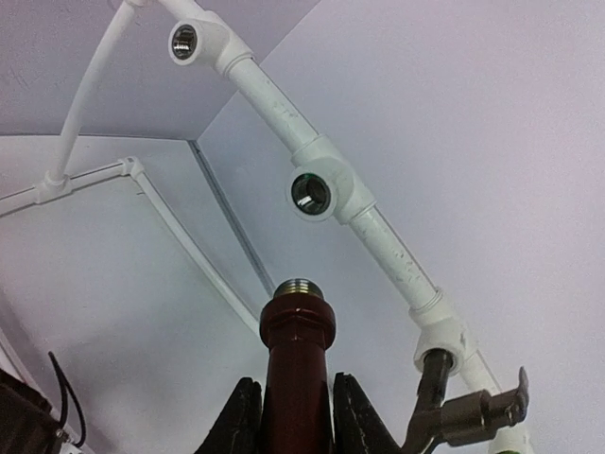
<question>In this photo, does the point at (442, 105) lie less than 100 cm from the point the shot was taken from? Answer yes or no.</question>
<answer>yes</answer>
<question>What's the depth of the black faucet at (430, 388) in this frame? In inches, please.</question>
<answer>Estimated at 7.1 in.</answer>
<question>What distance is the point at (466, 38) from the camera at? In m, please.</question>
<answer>Roughly 0.451 m from the viewpoint.</answer>
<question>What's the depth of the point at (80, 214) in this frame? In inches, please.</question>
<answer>Looks like 18.4 in.</answer>
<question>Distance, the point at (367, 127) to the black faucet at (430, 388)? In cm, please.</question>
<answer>Around 49.8 cm, point to point.</answer>
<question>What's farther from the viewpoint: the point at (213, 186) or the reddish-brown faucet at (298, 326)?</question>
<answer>The point at (213, 186) lies farther out.</answer>
